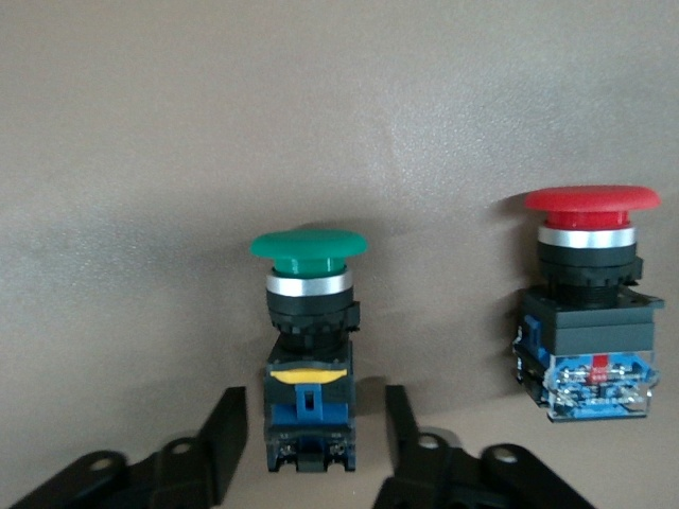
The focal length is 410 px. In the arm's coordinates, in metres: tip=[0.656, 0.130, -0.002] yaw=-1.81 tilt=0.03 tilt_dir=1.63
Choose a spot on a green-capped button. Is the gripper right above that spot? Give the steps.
Green-capped button: at (309, 317)
Where the gripper would land: (314, 405)
Offset right in the image ≈ 0.002 m
Offset up in the image ≈ 0.044 m
Image right, in the arm's axes = (cos(yaw), sin(yaw)) = (cos(-1.81), sin(-1.81)) = (-0.237, -0.972)
Image up, in the arm's axes = (-sin(yaw), cos(yaw)) = (0.972, -0.237)
Move = offset right · image right + offset up · image up = 0.002 · (-0.237, -0.972) + 0.044 · (0.972, -0.237) = (0.042, -0.012) m
New position = tip + move = (0.656, 0.130) + (0.042, -0.012) = (0.698, 0.118) m
Length of the move = √(0.042² + (-0.012)²) = 0.044 m
Lined up (within 0.02 m)? 0.044 ≥ 0.02, so no
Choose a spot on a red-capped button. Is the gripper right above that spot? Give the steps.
Red-capped button: at (589, 297)
Where the gripper would land: (314, 405)
Offset right in the image ≈ 0.093 m
Offset up in the image ≈ 0.047 m
Image right, in the arm's axes = (cos(yaw), sin(yaw)) = (cos(-1.81), sin(-1.81)) = (-0.237, -0.972)
Image up, in the arm's axes = (-sin(yaw), cos(yaw)) = (0.972, -0.237)
Move = offset right · image right + offset up · image up = 0.093 · (-0.237, -0.972) + 0.047 · (0.972, -0.237) = (0.024, -0.102) m
New position = tip + move = (0.656, 0.130) + (0.024, -0.102) = (0.680, 0.028) m
Length of the move = √(0.024² + (-0.102)²) = 0.105 m
Lined up (within 0.02 m)? 0.105 ≥ 0.02, so no
